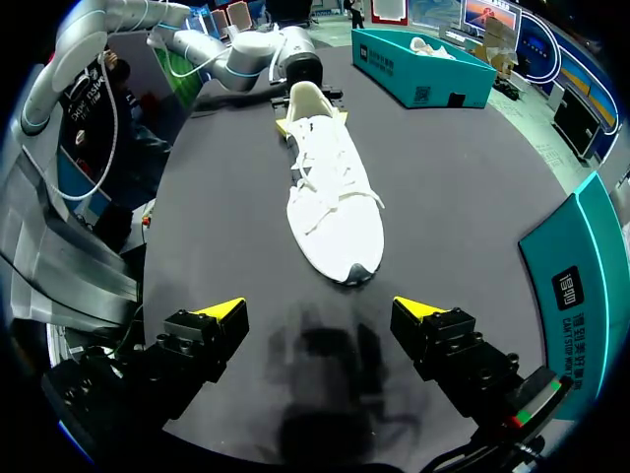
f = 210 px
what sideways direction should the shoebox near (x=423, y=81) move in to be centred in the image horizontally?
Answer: left
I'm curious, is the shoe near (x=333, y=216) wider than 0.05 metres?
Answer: Yes.
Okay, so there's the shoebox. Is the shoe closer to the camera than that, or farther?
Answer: closer
